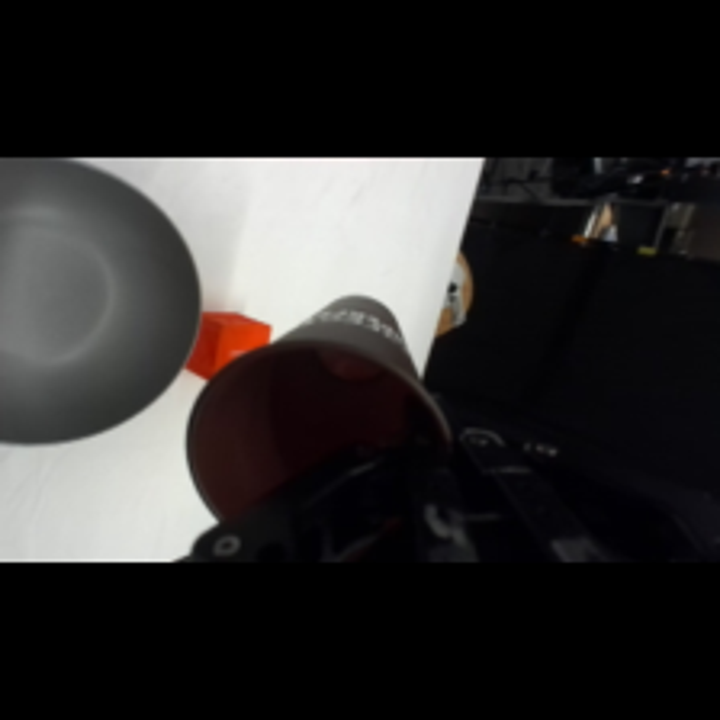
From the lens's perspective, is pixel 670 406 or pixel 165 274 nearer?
pixel 165 274

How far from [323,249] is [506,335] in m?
0.930

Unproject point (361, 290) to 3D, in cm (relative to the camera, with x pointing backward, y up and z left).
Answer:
(-54.3, 10.4, 0.0)

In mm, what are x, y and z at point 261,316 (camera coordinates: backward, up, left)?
(-427, 53, 109)

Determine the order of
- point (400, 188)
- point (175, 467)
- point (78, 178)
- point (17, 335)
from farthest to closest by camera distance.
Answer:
1. point (400, 188)
2. point (175, 467)
3. point (17, 335)
4. point (78, 178)

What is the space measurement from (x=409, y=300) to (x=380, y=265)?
0.108 m

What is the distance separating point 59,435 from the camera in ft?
0.828

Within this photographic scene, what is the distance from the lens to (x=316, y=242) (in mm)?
454

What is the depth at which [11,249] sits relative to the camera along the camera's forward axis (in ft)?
0.824

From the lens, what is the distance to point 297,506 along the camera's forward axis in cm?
9.2

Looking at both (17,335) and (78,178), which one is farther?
(17,335)

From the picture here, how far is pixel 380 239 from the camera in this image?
1.777 feet

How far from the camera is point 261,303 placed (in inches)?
16.59

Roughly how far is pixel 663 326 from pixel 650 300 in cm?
7.7

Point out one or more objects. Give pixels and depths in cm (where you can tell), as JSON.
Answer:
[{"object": "orange-red cup", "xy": [229, 342], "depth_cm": 34.8}, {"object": "brown cup", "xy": [313, 419]}, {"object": "bowl", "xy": [81, 306], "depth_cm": 29.0}]

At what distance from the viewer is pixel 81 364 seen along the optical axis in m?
0.294

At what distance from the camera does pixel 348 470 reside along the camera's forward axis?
104 millimetres

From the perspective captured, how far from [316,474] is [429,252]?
59.8 cm
